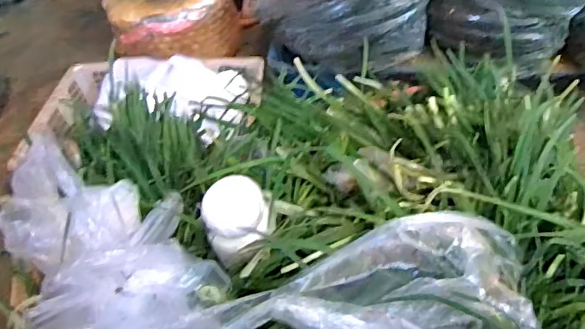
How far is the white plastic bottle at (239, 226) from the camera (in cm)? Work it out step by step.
Endpoints: (234, 174), (234, 266)
True size ≈ 10.2 cm
Size in pixels = 266 - 174 = 92 px
Focal length ≈ 480 px
Depth = focal length * true size / size in pixels = 480 * 10.2 / 92 = 53.2 cm
